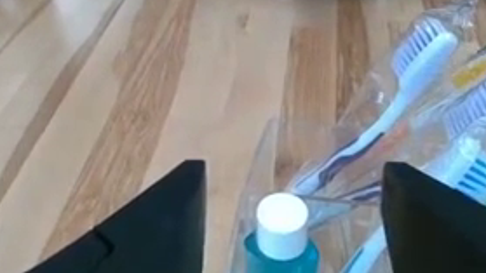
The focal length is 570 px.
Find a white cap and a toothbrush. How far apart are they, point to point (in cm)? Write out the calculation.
White cap: pixel (281, 209), depth ≈ 24.7 cm
Toothbrush: pixel (424, 51), depth ≈ 21.2 cm
Gap across the image ≈ 8.4 cm
Depth gap = 24.7 - 21.2 = 3.5 cm
Total distance = sqrt(gap across the image^2 + depth gap^2) = sqrt(8.4^2 + 3.5^2) = 9.1 cm
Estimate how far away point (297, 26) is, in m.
0.540
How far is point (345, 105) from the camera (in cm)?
44.8
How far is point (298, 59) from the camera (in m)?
0.498
